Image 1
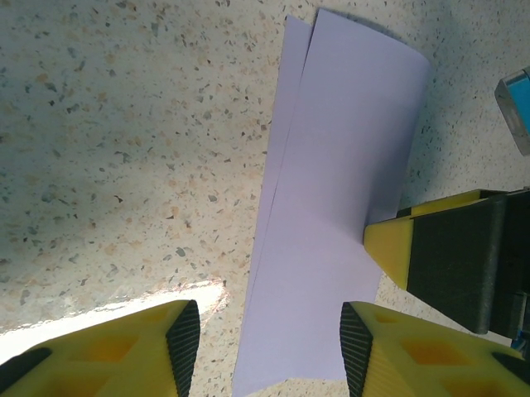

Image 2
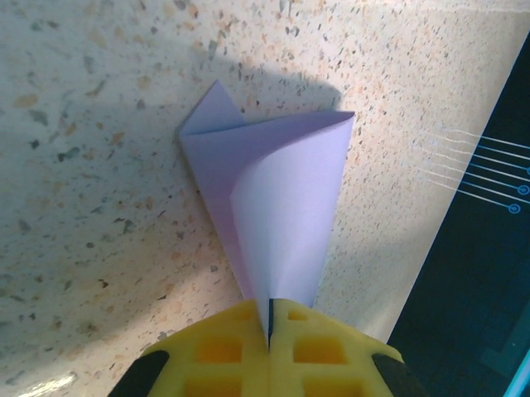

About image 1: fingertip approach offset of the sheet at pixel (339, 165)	4 inches
